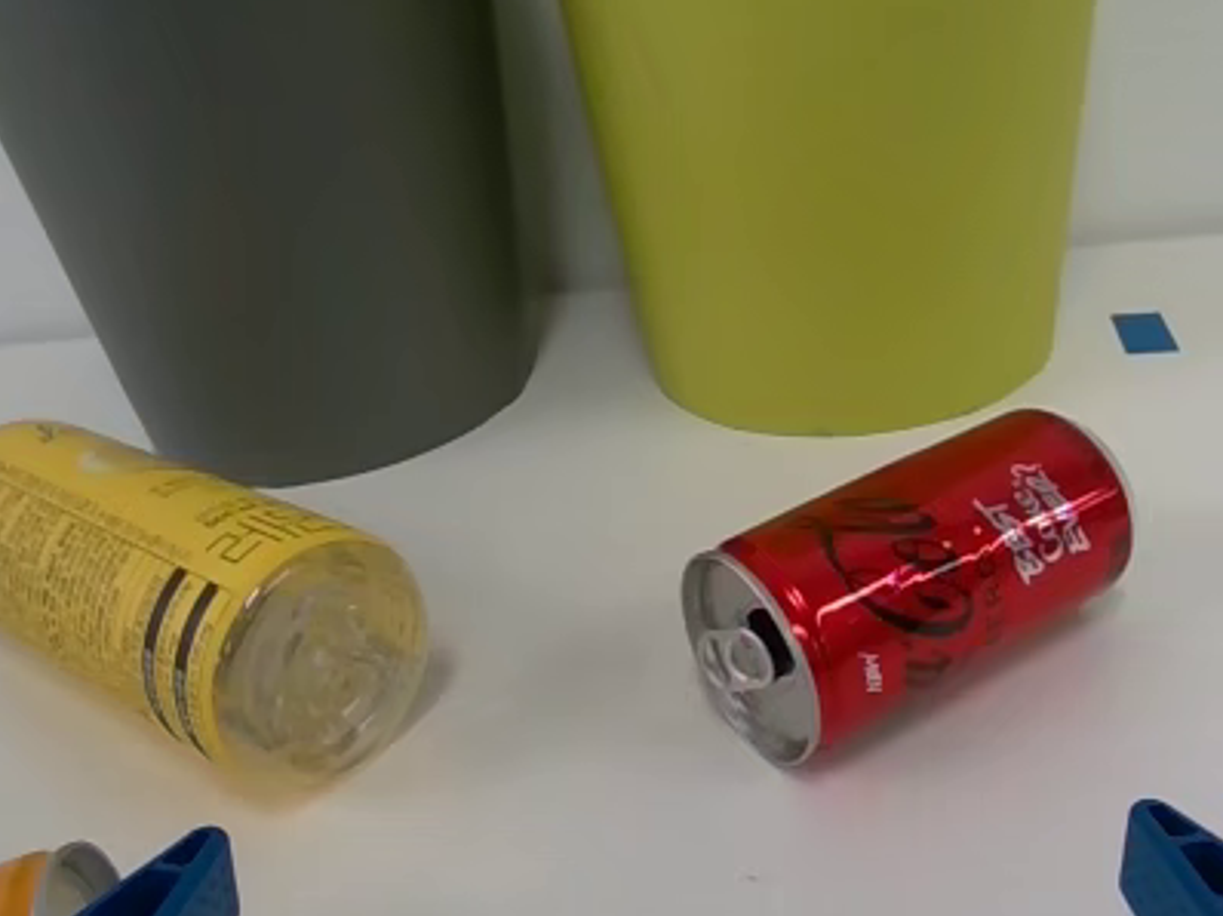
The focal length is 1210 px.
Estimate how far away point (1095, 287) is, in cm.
50.6
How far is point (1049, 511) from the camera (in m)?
0.281
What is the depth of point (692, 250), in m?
0.401
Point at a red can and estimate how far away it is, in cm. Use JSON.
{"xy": [821, 625], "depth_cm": 25.5}
